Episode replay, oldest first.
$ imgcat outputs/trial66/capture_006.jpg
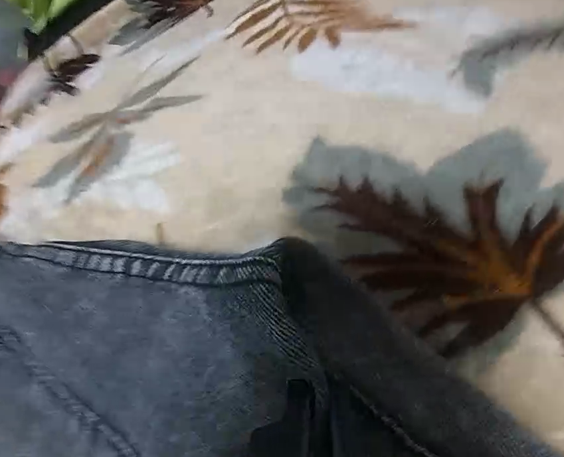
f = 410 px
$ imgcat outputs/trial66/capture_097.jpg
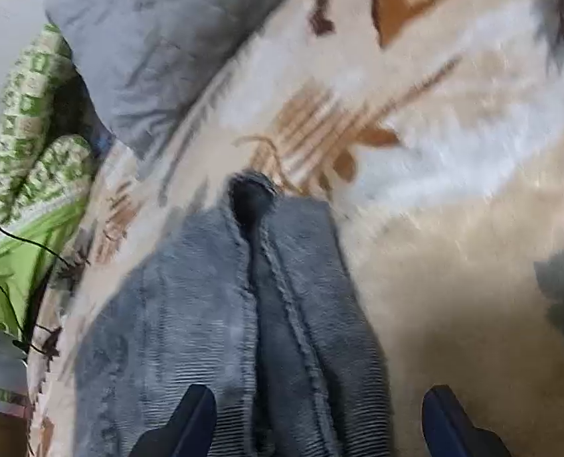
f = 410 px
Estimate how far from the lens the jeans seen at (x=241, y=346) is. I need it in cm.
13.8

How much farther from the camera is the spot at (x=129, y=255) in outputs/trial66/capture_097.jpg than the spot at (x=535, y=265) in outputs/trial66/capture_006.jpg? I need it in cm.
30.2

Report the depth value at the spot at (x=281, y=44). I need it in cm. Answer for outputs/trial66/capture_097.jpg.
34.4

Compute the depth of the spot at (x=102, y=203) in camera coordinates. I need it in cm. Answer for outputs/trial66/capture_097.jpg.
63.6

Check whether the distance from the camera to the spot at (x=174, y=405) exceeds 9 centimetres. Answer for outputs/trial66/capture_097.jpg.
yep

